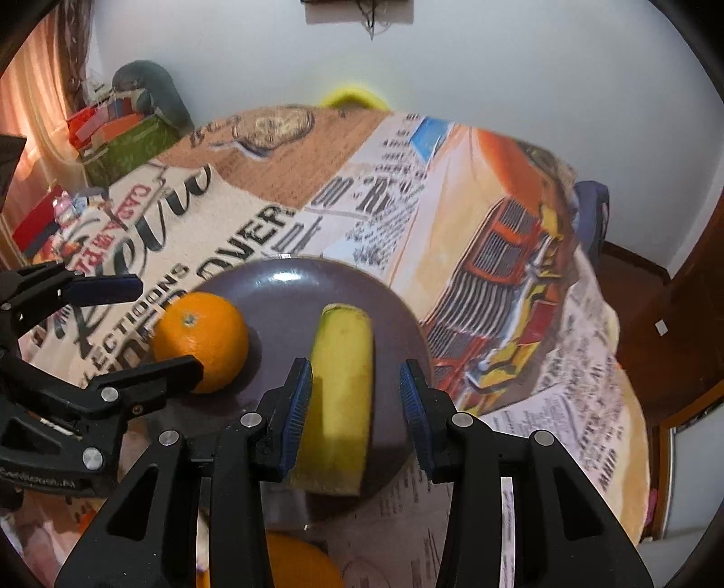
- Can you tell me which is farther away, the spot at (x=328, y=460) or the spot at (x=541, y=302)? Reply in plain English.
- The spot at (x=541, y=302), it's more distant.
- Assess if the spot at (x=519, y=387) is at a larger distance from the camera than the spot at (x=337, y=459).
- Yes.
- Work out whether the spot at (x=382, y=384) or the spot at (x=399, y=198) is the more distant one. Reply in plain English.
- The spot at (x=399, y=198) is deeper.
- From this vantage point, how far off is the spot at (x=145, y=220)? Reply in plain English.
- Its depth is about 24.4 cm.
